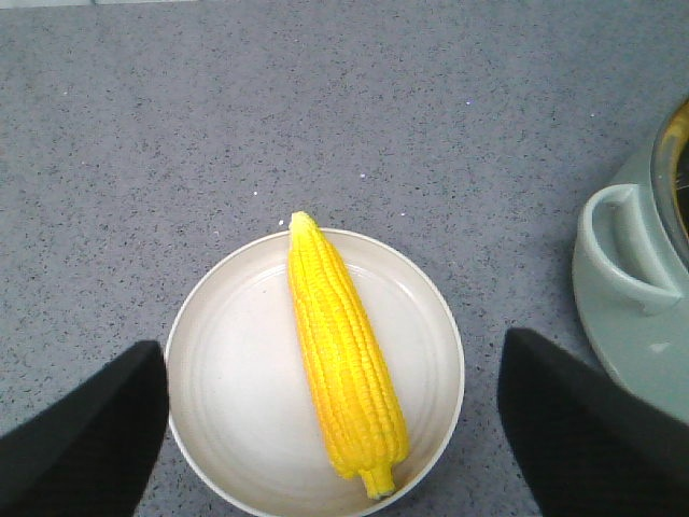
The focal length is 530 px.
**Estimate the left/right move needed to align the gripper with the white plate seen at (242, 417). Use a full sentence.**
Measured left/right from the fingertips, the white plate seen at (242, 417) sits 5.6 cm to the left.

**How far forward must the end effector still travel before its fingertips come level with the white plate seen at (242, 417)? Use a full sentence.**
The fingertips would come level with the white plate seen at (242, 417) after a forward move of 18.2 cm.

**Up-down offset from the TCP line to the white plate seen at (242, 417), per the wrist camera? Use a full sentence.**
To line the gripper up with the white plate seen at (242, 417) in its own frame, it must move 16.6 cm down.

